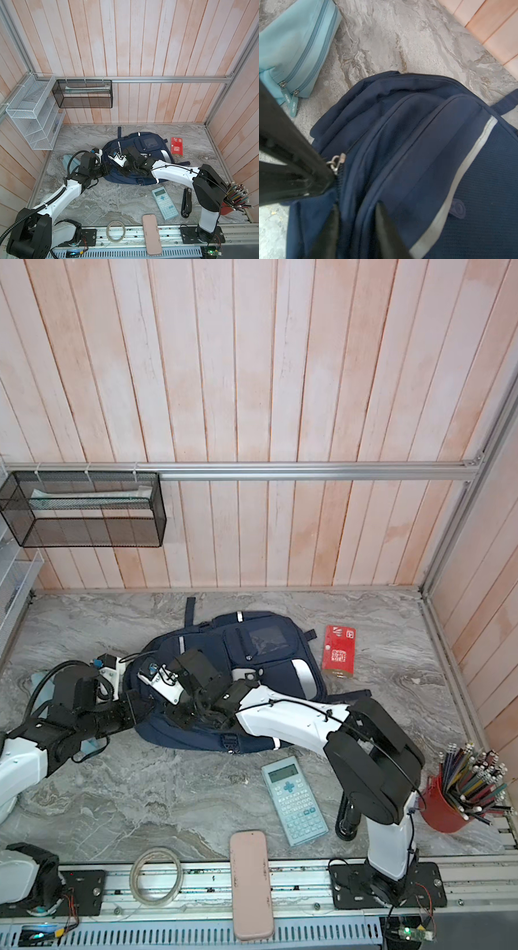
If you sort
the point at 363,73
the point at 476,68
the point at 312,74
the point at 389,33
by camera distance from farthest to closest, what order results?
the point at 476,68, the point at 389,33, the point at 363,73, the point at 312,74

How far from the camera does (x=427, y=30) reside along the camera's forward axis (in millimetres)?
372

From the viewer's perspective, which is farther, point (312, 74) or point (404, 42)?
point (404, 42)

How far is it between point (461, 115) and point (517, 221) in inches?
4.10

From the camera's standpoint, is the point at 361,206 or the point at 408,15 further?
the point at 408,15

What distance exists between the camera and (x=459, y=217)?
5.65 inches

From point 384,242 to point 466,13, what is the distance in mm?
537

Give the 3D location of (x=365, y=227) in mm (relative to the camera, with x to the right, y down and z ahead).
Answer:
(-13, 48, 76)

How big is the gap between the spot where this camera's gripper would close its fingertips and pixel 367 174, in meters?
0.022

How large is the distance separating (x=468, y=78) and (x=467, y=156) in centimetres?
24.1

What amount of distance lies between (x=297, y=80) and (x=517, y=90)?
424mm

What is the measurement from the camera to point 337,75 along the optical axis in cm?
25.5

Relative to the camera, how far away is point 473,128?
0.182m

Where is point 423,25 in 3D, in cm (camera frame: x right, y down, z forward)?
(8.1, -23.7, 37.5)

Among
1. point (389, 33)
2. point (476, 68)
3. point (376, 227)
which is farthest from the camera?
point (476, 68)

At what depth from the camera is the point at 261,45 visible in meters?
0.169

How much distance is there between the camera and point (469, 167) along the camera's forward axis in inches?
6.87

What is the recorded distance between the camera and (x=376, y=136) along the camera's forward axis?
11.1 cm

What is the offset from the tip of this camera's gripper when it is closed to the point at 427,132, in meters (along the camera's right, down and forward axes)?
(0.053, -0.046, 0.042)

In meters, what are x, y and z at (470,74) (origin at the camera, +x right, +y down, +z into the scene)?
(0.169, -0.110, 0.352)

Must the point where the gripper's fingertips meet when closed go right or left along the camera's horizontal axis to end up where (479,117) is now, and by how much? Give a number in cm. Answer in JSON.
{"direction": "right", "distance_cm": 12.4}

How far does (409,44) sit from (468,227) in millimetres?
321

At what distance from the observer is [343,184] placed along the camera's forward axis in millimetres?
85

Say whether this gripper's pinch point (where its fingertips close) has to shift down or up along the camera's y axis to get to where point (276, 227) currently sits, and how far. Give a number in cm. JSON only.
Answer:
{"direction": "down", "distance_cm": 6.6}

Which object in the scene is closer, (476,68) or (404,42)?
(404,42)

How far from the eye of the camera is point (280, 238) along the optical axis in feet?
0.505

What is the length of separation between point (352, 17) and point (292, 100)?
0.245m
